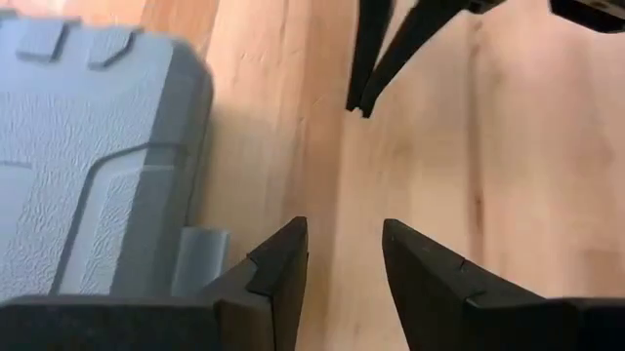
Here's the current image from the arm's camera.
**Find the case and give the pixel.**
(88, 167)

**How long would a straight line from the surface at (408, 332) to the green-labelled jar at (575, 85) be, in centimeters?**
not visible

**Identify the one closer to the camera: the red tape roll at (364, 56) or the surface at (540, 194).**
not in frame

